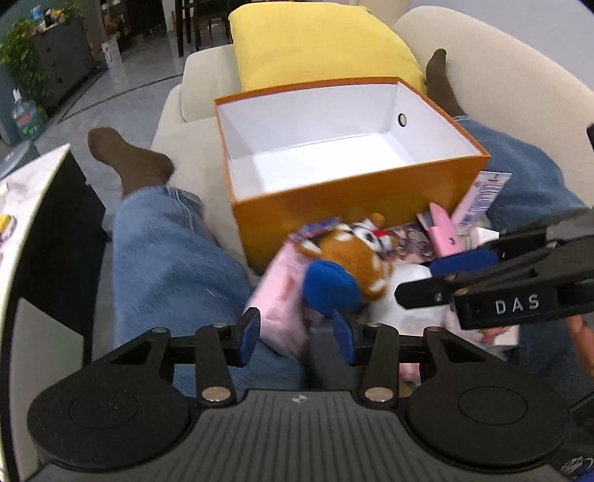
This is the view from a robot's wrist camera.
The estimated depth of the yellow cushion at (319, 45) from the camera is 20 in.
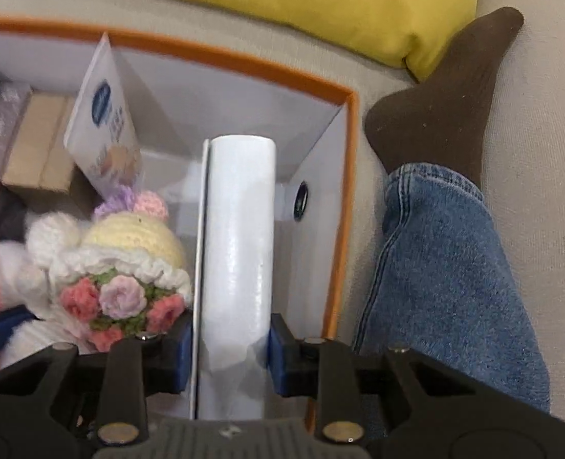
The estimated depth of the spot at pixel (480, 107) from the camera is 11 in.
